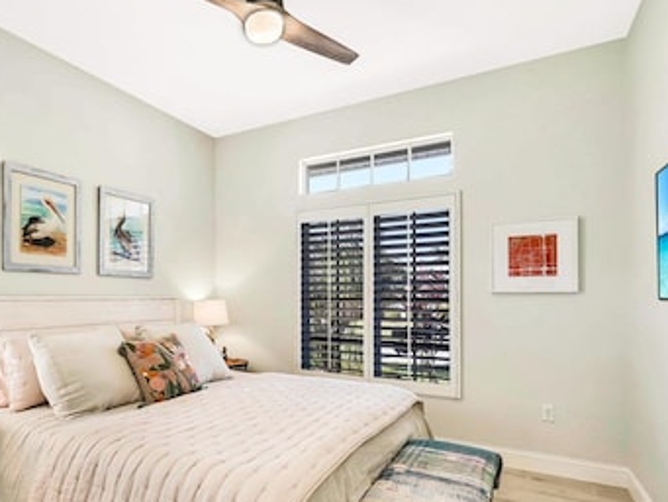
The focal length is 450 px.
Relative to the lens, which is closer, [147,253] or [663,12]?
[663,12]

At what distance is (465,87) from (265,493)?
3572mm

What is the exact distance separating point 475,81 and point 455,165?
2.12 ft

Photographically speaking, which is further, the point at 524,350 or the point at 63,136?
the point at 524,350

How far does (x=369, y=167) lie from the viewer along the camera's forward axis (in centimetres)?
434

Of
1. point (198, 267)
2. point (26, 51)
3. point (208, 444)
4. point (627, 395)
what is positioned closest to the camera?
point (208, 444)

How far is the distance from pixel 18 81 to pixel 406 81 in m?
2.91

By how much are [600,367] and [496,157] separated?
1.66m

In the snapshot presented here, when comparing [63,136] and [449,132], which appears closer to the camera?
[63,136]

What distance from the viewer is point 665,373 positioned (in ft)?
8.86

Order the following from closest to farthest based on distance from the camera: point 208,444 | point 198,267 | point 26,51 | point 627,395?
point 208,444 → point 26,51 → point 627,395 → point 198,267

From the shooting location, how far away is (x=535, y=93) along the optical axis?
3892mm

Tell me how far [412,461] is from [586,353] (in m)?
1.98

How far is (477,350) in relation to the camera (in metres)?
3.80

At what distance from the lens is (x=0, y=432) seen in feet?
6.07

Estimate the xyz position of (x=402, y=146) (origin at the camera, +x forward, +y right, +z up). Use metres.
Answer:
(4.23, 0.49, 0.86)

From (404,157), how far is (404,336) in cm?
152

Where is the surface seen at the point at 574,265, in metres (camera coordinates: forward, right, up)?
(3.65, 1.58, -0.14)

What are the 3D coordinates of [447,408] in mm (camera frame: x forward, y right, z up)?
(3813, 845, -1287)

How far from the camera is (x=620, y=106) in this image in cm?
371

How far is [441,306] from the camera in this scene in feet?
12.8

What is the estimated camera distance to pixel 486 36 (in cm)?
350

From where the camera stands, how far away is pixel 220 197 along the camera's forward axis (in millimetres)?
4777
